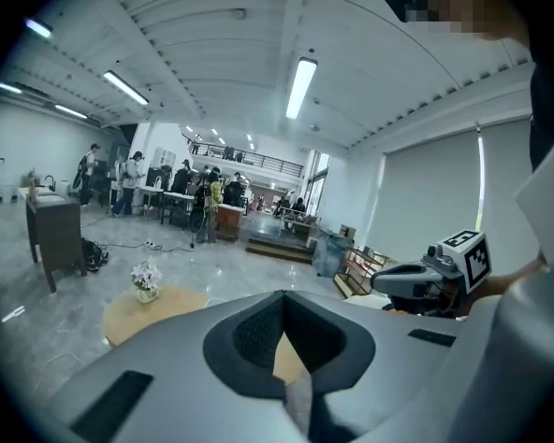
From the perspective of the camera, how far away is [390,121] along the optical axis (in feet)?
5.703

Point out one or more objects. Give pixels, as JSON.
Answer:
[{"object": "flower vase", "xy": [146, 279]}]

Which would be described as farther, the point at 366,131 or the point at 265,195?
the point at 265,195

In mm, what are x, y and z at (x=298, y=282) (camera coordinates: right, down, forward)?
(358, 1012, 2195)

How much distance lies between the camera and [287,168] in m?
4.694

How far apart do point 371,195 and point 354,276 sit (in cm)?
157.7

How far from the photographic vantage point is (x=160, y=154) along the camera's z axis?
137.24 inches

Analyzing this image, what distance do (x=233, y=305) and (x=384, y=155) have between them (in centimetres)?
332.5

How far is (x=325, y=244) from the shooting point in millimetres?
2645

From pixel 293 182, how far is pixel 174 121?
406.3 centimetres

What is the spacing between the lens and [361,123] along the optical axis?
7.079 ft

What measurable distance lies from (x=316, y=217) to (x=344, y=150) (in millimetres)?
2084

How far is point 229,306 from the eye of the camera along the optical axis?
8.0cm

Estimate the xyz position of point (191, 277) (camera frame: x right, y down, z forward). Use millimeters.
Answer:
(-1097, 709, 1587)

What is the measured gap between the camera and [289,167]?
469.6 centimetres

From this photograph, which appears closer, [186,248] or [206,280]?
[206,280]

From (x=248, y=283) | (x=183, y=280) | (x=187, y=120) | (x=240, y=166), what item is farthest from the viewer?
(x=240, y=166)

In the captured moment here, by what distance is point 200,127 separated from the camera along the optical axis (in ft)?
10.242
